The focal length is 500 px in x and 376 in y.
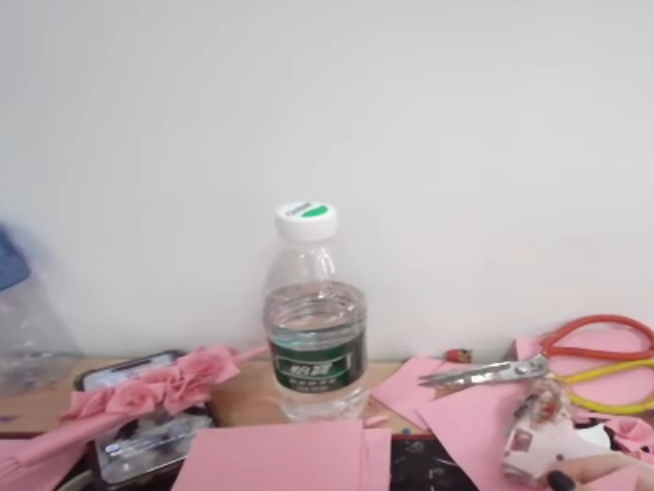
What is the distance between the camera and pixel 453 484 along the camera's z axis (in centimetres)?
32.3

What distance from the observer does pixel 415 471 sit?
338mm

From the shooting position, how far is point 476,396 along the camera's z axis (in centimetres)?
38.7

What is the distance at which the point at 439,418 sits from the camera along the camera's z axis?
375mm

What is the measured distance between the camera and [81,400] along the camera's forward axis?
39.4cm

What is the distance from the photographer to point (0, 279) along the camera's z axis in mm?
414

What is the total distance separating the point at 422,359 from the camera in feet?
1.453

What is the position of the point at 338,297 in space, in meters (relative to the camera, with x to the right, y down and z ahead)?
(0.009, 0.044, 0.332)

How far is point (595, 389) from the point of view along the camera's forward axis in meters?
0.364

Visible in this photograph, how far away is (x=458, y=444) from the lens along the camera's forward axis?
1.143 feet
